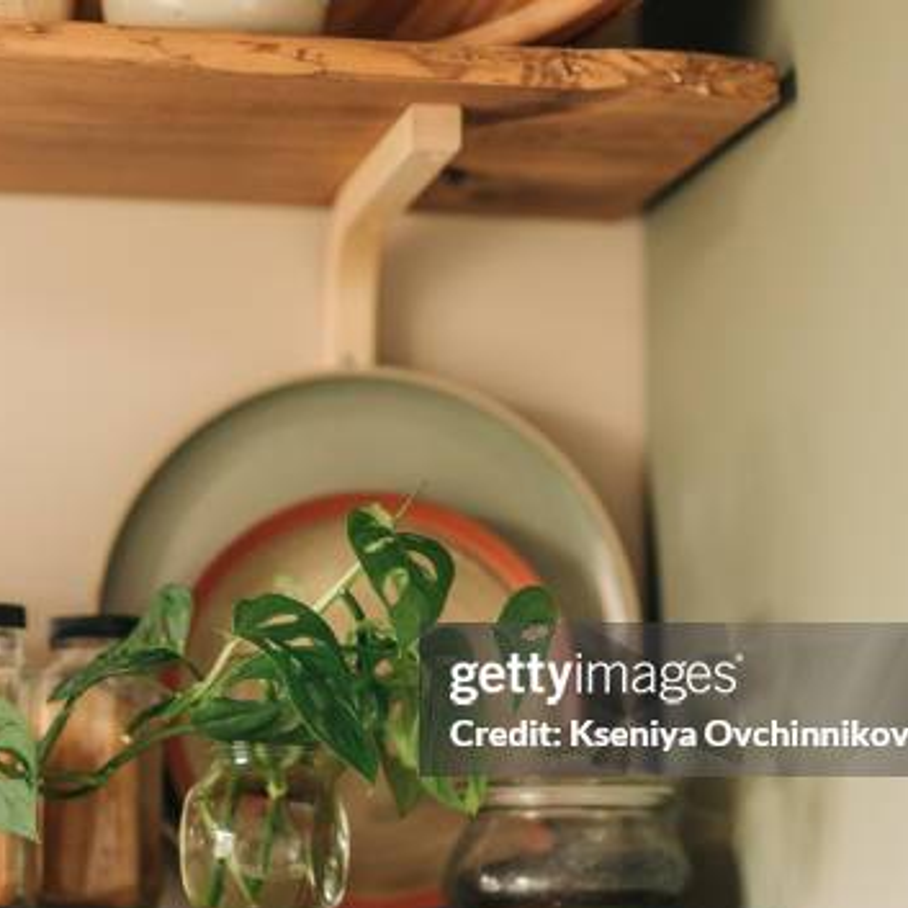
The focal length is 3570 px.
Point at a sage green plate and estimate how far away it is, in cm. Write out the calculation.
Pixel: (369, 459)
Edge pixels: (276, 387), (461, 824)
Apparent size = √((461 − 276)² + (824 − 387)²) = 475 px
Physical size ≈ 25.4 cm
Depth = focal length × physical size / apparent size = 3570 × 25.4 / 475 = 190.9 cm
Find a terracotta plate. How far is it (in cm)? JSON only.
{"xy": [304, 574], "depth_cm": 189.7}
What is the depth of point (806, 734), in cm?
172.8
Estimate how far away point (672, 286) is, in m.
1.94
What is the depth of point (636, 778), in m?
1.77
